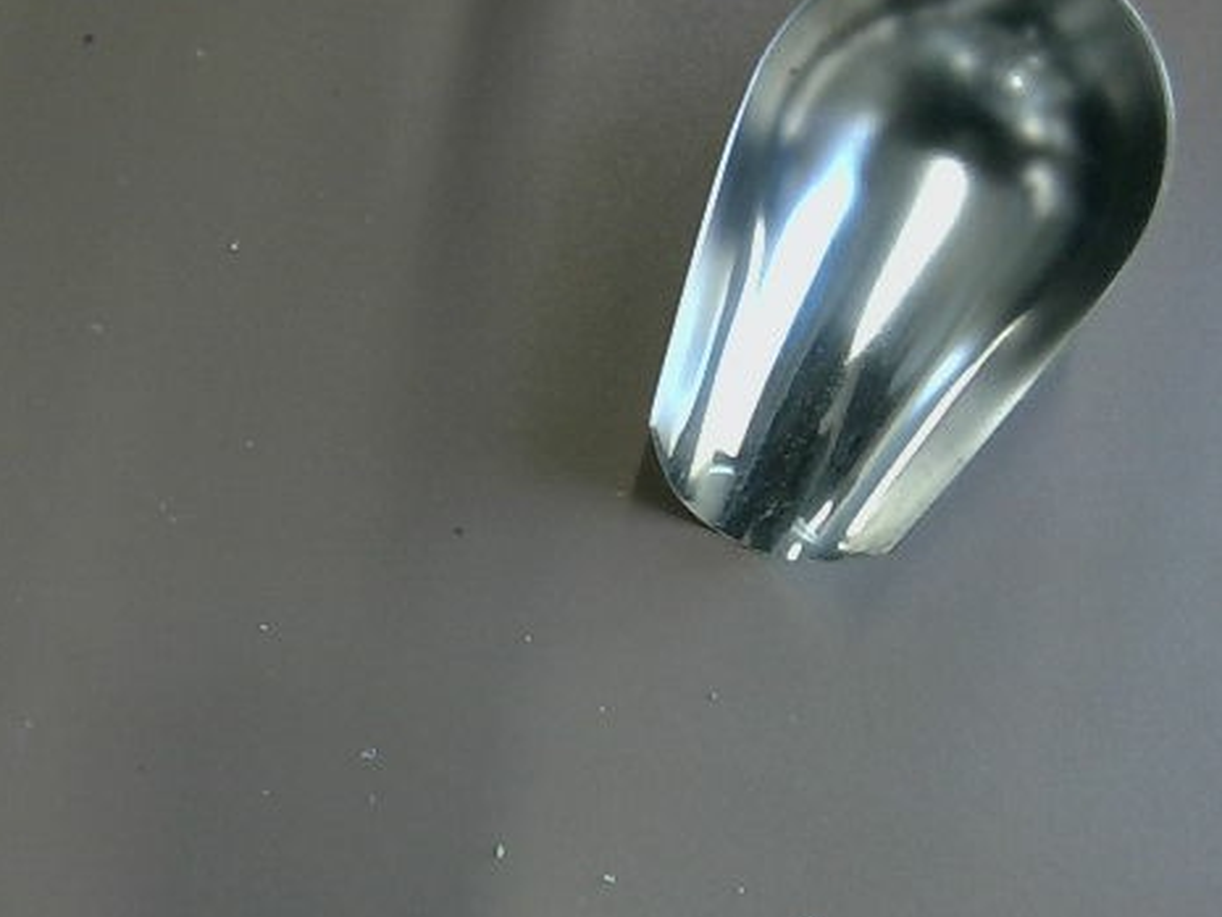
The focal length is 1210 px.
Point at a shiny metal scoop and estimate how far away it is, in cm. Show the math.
Position in the image: (905, 264)
Opposite edges: (710, 189), (1086, 314)
Span in pixels = √((1086 − 710)² + (314 − 189)²) = 396 px
Physical span ≈ 9.0 cm
Distance from the camera = focal length × physical span / span in pixels = 1210 × 9.0 / 396 = 27.5 cm
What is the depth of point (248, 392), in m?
0.317
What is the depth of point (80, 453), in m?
0.318
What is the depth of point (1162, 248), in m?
0.308
